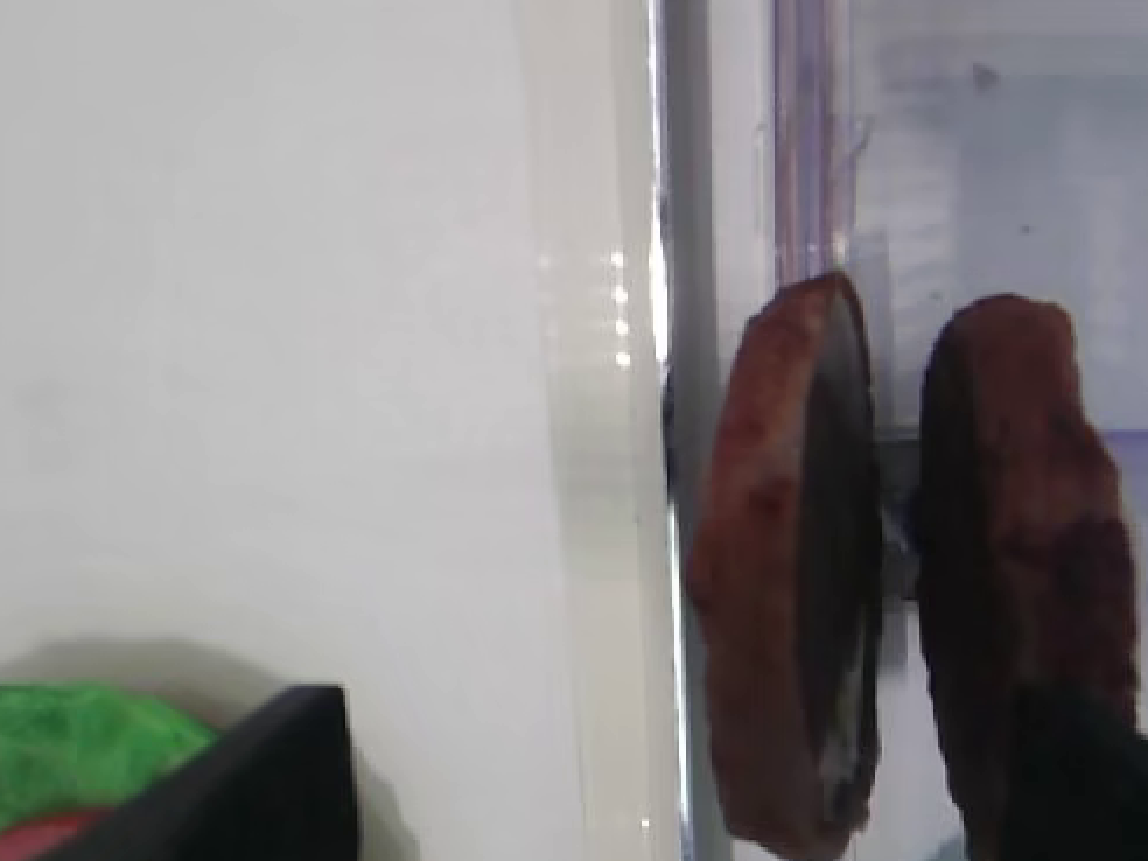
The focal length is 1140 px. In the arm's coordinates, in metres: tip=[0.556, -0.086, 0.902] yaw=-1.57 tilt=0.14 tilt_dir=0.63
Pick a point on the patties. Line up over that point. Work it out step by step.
Patties: at (785, 593)
Where the gripper would land: (690, 674)
Error right in the image ≈ 0.011 m
Error up in the image ≈ 0.012 m
Image right, in the arm's axes = (cos(yaw), sin(yaw)) = (cos(-1.57), sin(-1.57)) = (0.001, -1.000)
Image up, in the arm's axes = (-sin(yaw), cos(yaw)) = (1.000, 0.001)
Move = error right × image right + error up × image up = 0.011 × (0.001, -1.000) + 0.012 × (1.000, 0.001) = (0.012, -0.011) m
Target = tip + move = (0.556, -0.086) + (0.012, -0.011) = (0.568, -0.097) m
Length of the move = √(0.012² + (-0.011)²) = 0.016 m
Lined up already (within 0.02 m)? 0.016 < 0.02, so yes
